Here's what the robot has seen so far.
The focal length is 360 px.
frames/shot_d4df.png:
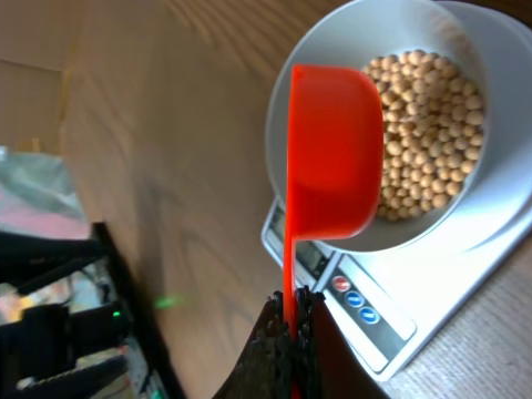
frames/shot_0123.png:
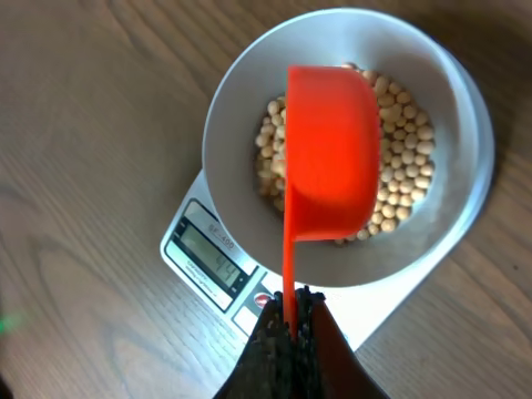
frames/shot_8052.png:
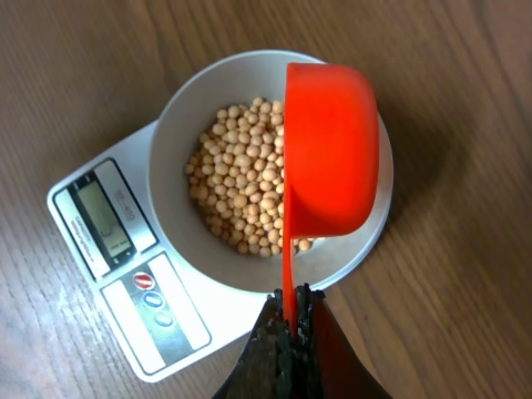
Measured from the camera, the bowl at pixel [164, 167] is 0.187 m away.
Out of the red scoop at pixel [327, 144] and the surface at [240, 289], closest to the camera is the red scoop at pixel [327, 144].
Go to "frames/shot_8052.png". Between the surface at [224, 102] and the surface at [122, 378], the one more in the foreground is the surface at [224, 102].
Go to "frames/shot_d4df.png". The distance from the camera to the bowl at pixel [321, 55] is 0.194 m.
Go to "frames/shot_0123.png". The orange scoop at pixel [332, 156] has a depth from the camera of 0.099 m.
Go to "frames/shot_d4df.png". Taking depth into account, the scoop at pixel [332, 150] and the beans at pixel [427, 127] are 0.101 m apart.
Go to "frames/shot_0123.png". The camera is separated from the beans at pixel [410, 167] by 0.173 m.
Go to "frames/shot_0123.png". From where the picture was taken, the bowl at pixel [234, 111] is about 0.179 m away.
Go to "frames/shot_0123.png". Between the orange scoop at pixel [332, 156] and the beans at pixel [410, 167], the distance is 0.090 m.
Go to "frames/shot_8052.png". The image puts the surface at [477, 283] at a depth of 0.241 m.
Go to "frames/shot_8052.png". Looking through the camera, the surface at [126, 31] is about 0.272 m away.
